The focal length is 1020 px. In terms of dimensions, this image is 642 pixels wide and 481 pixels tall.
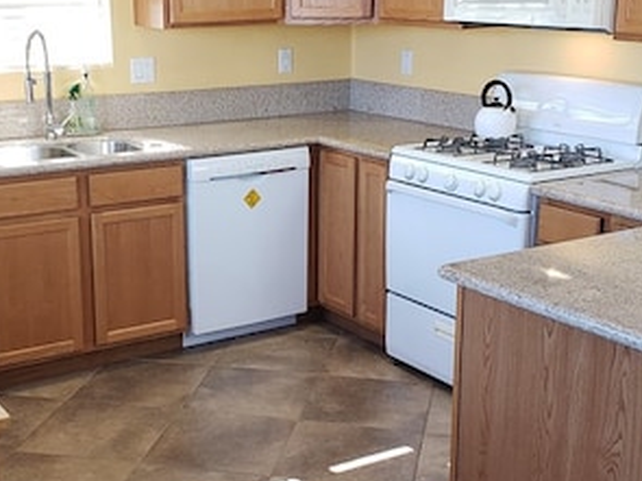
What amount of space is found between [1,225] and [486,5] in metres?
1.95

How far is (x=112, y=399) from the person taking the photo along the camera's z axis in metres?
3.80

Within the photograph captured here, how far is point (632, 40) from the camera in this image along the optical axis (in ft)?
11.3

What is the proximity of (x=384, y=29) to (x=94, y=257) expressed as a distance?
1854 millimetres

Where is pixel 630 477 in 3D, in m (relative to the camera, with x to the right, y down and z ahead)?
(0.63, 0.49, 2.15)

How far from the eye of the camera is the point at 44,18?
13.9 ft

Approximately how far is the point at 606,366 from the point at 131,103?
2855mm

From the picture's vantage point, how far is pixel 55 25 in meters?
4.26

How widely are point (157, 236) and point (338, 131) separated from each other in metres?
0.94

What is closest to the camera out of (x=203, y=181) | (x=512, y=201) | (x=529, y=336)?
(x=529, y=336)

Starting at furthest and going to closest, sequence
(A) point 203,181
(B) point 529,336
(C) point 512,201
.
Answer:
(A) point 203,181, (C) point 512,201, (B) point 529,336

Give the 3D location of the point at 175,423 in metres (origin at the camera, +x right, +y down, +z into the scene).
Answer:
(-0.52, 0.65, 3.60)

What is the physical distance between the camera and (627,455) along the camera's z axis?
215 cm

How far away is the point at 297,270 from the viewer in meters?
4.42

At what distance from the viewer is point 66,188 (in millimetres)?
3767

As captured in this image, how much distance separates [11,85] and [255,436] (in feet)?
5.97

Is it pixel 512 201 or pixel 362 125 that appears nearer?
pixel 512 201

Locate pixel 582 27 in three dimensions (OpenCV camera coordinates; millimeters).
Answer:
(875, -718, 3504)

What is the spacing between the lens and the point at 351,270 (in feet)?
14.1

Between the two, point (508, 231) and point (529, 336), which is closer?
point (529, 336)

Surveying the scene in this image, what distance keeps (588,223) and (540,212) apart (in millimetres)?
197

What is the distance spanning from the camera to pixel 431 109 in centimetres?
468
